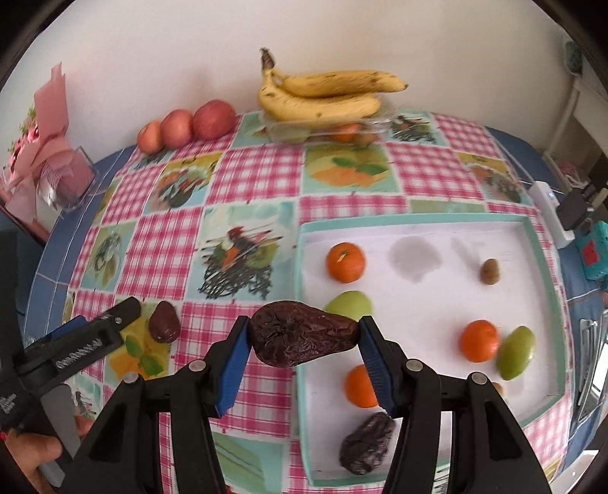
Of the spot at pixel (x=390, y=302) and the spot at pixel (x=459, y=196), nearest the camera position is the spot at pixel (x=390, y=302).
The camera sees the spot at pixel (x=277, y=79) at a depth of 0.259 metres.
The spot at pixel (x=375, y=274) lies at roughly 0.215 metres from the camera.
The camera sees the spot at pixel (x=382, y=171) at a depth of 0.270 metres.
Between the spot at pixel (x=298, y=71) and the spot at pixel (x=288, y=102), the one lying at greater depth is the spot at pixel (x=298, y=71).
